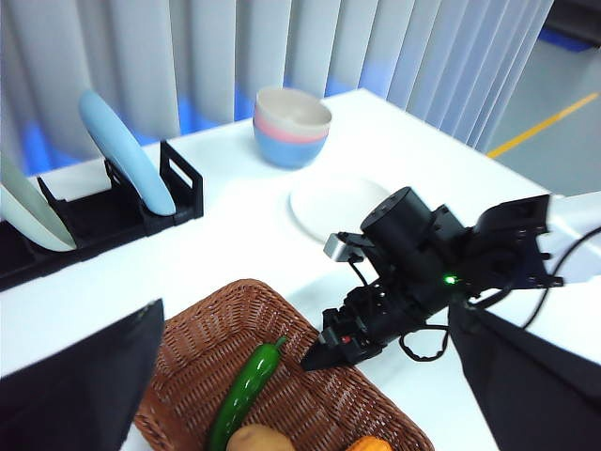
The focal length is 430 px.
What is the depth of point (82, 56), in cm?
65.6
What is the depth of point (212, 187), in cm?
76.0
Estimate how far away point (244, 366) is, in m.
0.462
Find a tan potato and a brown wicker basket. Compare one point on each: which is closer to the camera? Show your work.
Tan potato: pixel (254, 437), depth ~ 38.5 cm
Brown wicker basket: pixel (324, 409), depth ~ 47.5 cm
Comparison: 38.5 < 47.5
Closer to the camera: tan potato
